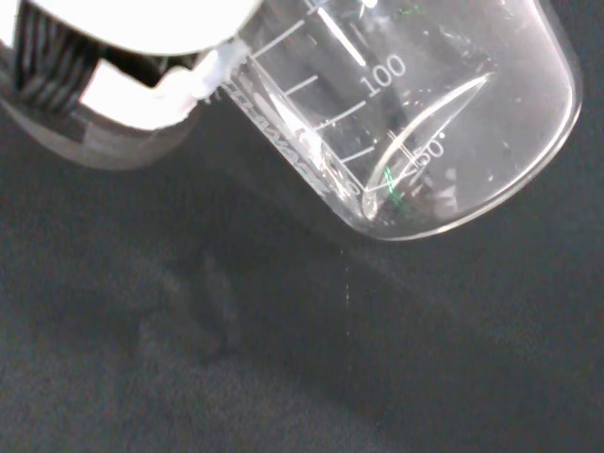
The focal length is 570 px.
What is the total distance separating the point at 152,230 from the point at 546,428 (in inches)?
8.10

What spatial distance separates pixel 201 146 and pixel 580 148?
0.623 feet

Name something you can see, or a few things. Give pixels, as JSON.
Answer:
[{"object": "tilted graduated beaker", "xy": [415, 124]}]

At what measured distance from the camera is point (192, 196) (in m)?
0.24

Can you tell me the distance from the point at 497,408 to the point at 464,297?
54mm

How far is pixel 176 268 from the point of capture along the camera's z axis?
9.48 inches

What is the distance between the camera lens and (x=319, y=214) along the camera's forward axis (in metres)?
0.26

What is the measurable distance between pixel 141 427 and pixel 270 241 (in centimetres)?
9.2

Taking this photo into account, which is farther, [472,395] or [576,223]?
[576,223]

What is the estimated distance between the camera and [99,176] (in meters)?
0.24

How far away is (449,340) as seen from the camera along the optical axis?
0.27m

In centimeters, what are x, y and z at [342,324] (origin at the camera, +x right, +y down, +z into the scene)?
(1.7, 4.3, 25.6)

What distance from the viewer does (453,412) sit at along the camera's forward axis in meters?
0.27

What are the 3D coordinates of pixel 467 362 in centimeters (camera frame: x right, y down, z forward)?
(7.6, 6.3, 27.0)

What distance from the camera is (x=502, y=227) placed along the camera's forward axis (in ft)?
0.92

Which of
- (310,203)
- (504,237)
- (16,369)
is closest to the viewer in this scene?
(16,369)

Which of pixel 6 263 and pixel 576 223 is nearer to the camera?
pixel 6 263

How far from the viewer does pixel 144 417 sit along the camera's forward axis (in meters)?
0.23
